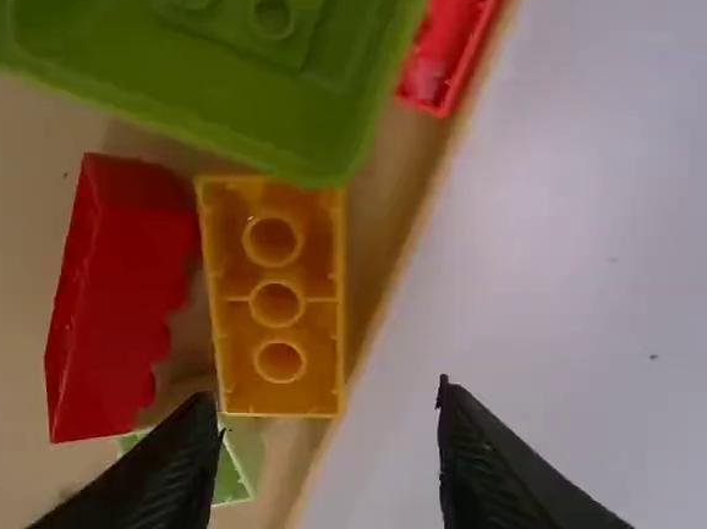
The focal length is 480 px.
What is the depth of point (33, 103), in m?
0.123
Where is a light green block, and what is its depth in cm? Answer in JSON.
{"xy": [240, 462], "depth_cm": 13.1}
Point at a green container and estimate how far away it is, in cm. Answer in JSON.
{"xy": [207, 78], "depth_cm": 8.6}
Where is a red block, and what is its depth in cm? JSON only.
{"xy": [114, 297], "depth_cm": 10.9}
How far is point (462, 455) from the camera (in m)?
0.079
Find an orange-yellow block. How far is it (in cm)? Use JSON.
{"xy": [277, 364], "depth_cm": 12.2}
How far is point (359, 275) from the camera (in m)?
0.135
